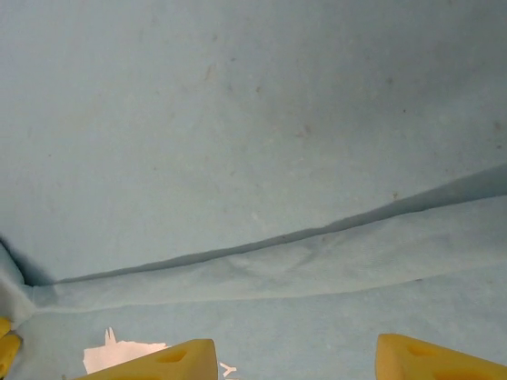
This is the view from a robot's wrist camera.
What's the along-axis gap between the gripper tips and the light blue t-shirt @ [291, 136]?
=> 10.0 centimeters
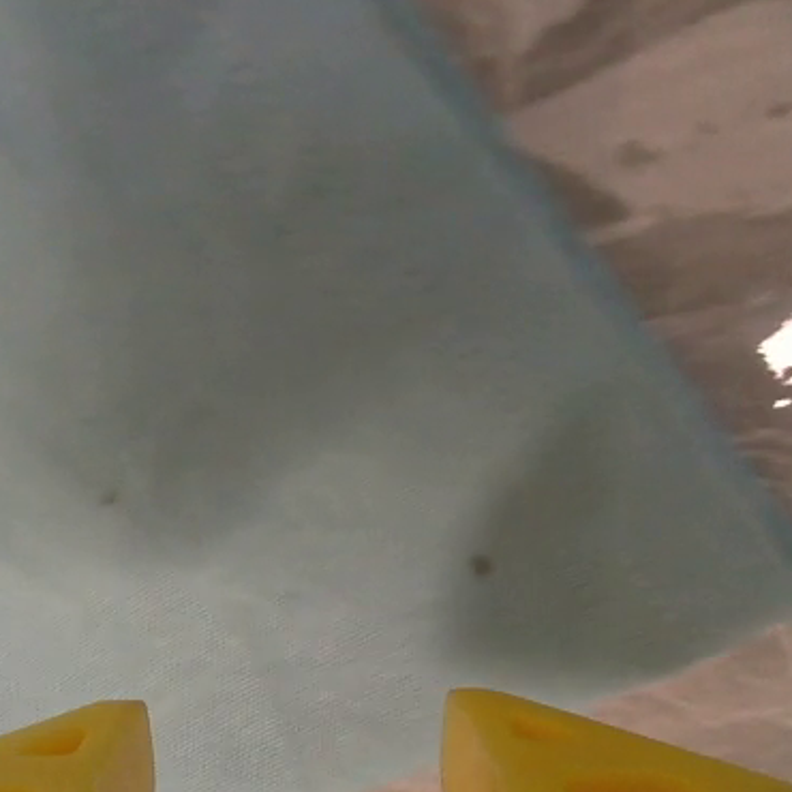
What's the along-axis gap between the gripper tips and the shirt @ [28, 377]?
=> 3.0 centimeters
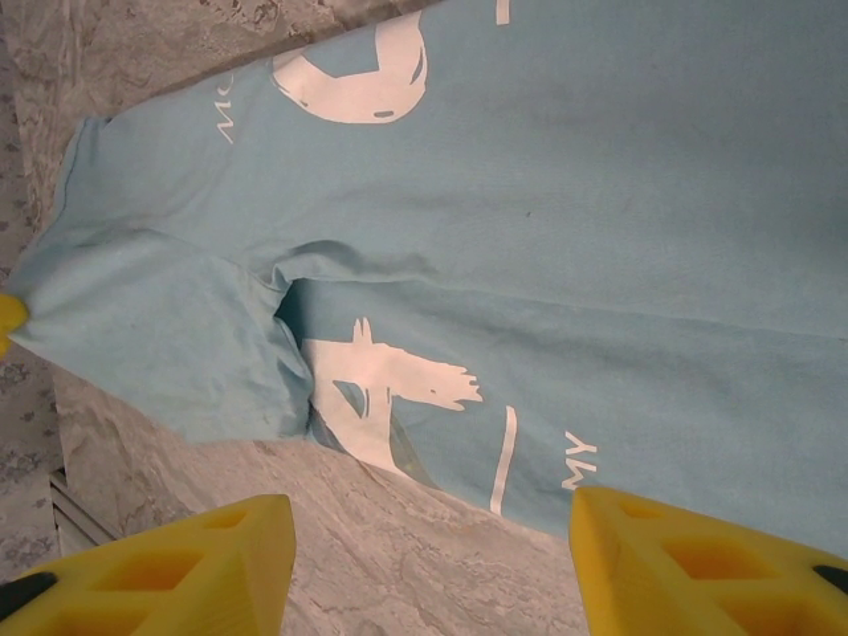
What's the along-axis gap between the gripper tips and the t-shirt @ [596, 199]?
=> 11.4 centimeters
